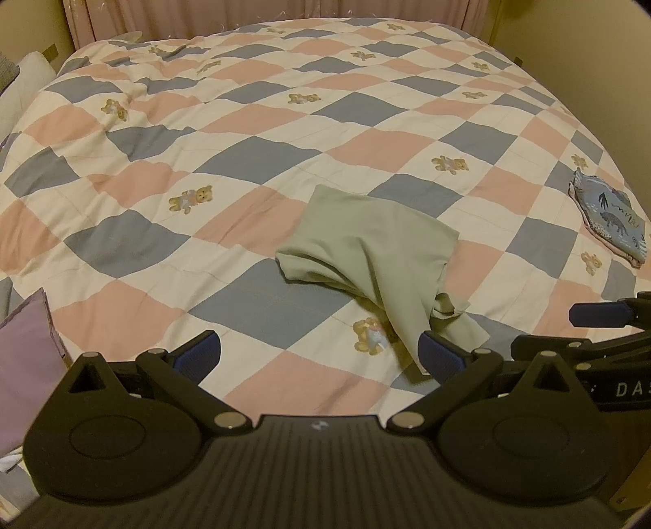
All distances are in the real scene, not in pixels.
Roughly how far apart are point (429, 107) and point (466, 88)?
22.4 centimetres

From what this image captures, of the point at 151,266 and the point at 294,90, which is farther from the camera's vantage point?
the point at 294,90

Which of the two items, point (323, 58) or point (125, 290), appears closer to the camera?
point (125, 290)

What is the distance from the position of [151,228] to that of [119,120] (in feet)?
1.139

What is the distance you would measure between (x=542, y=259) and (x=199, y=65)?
1050mm

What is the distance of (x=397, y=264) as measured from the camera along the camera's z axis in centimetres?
39.6

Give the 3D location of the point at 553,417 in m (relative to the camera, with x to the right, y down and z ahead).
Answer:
(0.056, 0.035, 0.052)

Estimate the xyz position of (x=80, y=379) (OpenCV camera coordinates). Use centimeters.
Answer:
(-7.8, 3.4, 7.0)

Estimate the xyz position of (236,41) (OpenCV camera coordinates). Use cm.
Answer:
(-31.2, -82.3, 82.6)

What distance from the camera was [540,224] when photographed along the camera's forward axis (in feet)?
1.596

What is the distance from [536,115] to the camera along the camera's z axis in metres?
0.624

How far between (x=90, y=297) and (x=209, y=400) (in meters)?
0.419

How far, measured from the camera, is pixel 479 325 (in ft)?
1.260

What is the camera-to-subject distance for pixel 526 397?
0.204 ft

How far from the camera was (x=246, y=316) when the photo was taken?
37.6 centimetres

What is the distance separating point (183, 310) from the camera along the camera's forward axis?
37.2cm

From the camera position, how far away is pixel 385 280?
0.374m

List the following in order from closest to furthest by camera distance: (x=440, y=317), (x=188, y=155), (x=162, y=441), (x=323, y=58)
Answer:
(x=162, y=441) → (x=440, y=317) → (x=188, y=155) → (x=323, y=58)

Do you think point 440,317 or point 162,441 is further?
point 440,317

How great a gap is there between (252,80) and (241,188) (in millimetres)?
423

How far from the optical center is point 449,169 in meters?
0.536

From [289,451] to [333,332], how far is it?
1.067 feet

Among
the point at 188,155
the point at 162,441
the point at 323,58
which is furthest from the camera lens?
the point at 323,58
